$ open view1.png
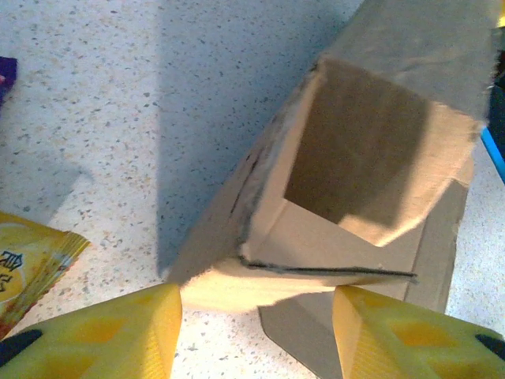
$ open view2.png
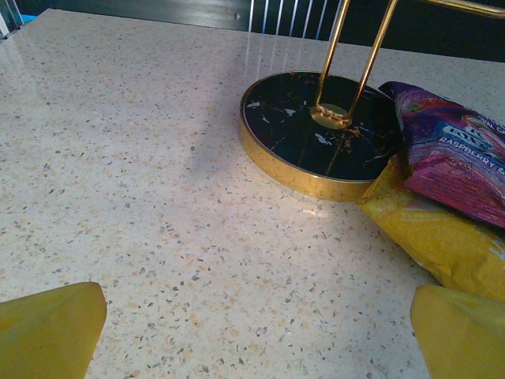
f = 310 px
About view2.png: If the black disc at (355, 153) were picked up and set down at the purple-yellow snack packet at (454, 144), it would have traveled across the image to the right.
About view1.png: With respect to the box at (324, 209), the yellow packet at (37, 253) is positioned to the left in the frame.
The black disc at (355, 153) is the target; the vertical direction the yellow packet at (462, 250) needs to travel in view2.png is up.
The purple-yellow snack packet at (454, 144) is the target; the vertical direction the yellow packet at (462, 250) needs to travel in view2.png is up.
